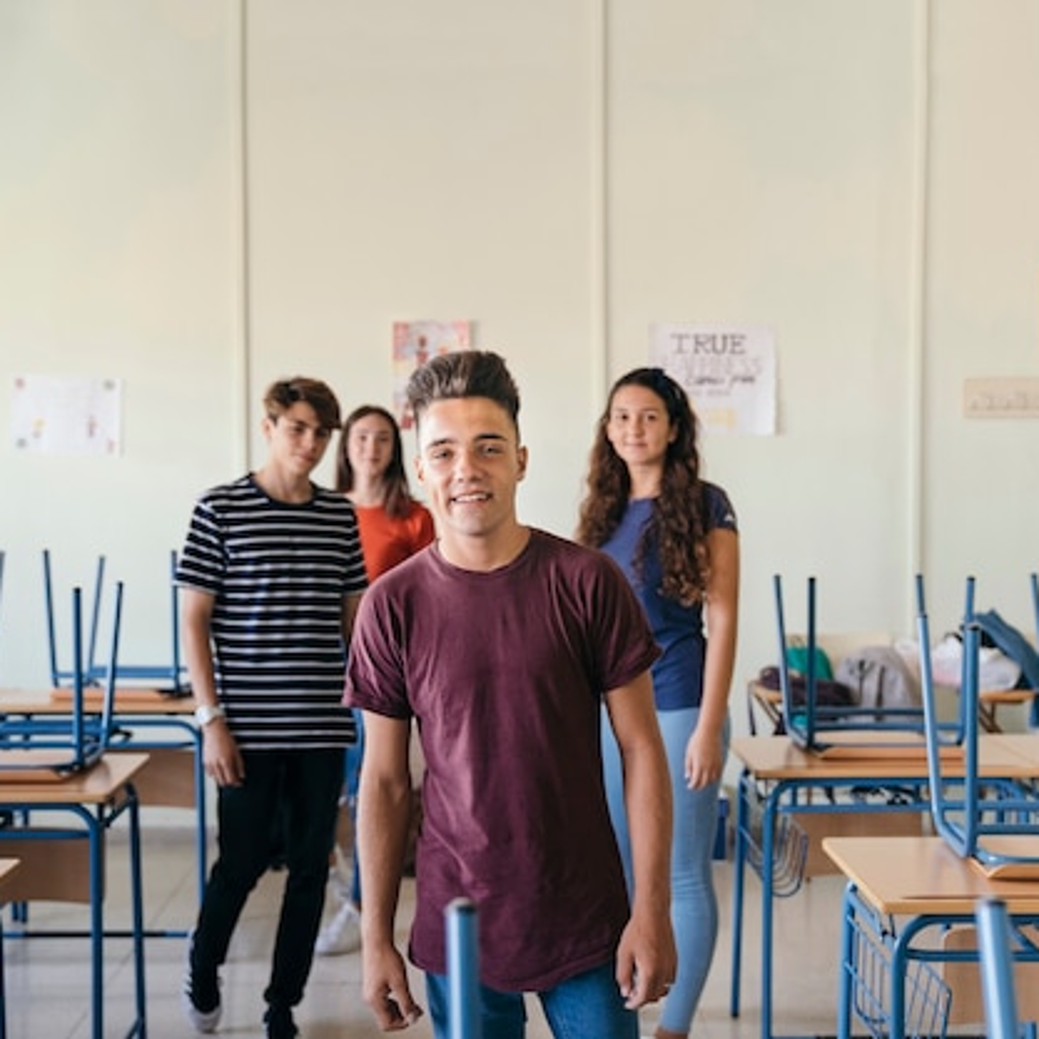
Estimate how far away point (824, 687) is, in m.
4.236
